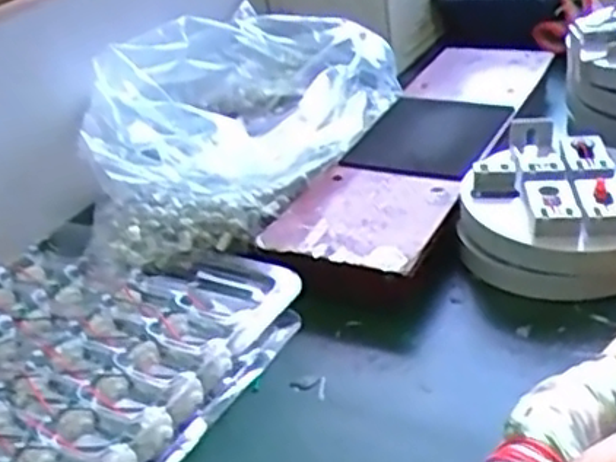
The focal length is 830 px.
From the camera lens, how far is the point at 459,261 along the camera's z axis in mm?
422

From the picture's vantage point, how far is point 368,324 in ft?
1.29

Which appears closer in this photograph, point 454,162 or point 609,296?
point 609,296

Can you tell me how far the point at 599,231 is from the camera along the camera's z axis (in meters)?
0.37

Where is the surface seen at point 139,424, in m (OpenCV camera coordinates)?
(-0.066, 0.076, 0.326)

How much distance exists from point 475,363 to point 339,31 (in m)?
0.29

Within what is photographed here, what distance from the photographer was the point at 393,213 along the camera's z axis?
429 millimetres

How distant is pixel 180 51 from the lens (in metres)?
0.54

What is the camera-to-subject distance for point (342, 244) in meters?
0.41

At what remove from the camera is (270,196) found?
458 mm

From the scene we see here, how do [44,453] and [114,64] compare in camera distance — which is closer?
[44,453]

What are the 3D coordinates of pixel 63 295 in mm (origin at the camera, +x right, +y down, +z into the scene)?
(-122, 32, 415)

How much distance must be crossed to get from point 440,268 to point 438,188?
0.05m

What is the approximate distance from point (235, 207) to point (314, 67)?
0.16m

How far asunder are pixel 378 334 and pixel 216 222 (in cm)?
11.8

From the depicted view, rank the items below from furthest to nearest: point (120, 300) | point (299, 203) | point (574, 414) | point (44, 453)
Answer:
point (299, 203) → point (120, 300) → point (44, 453) → point (574, 414)

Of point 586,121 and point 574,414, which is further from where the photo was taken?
point 586,121

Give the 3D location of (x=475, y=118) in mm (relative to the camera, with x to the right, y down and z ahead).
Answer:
(103, -69, 511)

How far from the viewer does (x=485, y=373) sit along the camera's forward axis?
0.36 m

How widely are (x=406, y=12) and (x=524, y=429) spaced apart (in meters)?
0.47

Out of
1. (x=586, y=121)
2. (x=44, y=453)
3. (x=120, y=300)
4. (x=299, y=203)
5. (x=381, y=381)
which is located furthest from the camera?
(x=586, y=121)

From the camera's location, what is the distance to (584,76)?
18.42 inches

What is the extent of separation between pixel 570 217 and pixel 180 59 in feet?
0.94
